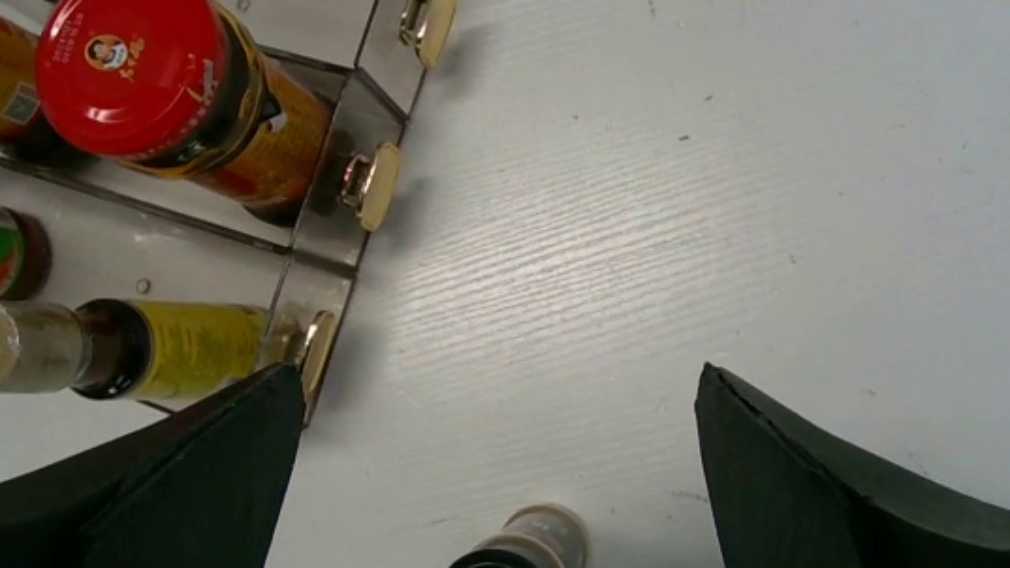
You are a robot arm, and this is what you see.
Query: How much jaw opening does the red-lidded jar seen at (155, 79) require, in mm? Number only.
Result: 60
